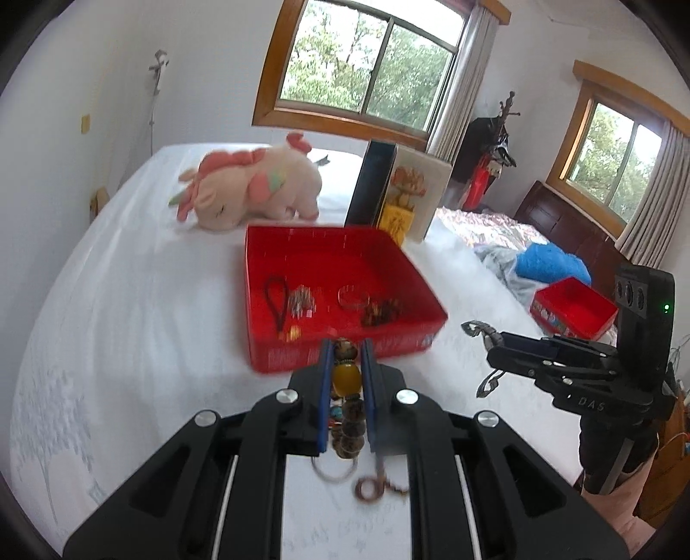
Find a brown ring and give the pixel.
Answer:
(369,489)

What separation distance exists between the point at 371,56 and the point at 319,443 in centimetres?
227.3

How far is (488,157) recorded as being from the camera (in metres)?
2.056

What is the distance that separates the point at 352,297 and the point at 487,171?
244.2 centimetres

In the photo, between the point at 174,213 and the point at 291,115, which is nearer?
the point at 174,213

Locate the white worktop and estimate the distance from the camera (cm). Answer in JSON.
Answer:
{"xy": [130, 323], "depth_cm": 26.9}

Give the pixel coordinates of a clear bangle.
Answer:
(352, 297)

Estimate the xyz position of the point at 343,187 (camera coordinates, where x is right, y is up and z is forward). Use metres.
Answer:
(-0.009, 0.303, 0.802)

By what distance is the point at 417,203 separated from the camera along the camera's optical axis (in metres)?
0.545

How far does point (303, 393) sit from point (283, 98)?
2013mm

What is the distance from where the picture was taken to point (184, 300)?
32.7 centimetres

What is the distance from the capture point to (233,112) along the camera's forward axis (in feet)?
4.513

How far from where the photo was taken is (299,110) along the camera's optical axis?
1.594 m

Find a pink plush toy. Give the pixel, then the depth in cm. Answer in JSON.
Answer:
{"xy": [255, 190], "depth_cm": 42.6}

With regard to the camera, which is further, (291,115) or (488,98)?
(488,98)

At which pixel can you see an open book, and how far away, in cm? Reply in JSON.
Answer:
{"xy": [401, 190], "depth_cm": 53.2}

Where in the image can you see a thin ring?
(334,472)

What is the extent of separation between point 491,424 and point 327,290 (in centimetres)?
36.7

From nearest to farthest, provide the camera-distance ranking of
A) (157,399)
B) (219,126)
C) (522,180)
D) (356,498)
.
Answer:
(356,498), (157,399), (219,126), (522,180)

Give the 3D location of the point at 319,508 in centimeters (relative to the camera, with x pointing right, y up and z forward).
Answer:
(-2.5, -21.0, 18.1)

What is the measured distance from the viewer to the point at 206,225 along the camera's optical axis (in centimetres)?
44.9

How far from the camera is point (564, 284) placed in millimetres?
646

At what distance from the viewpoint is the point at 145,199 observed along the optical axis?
0.506 metres
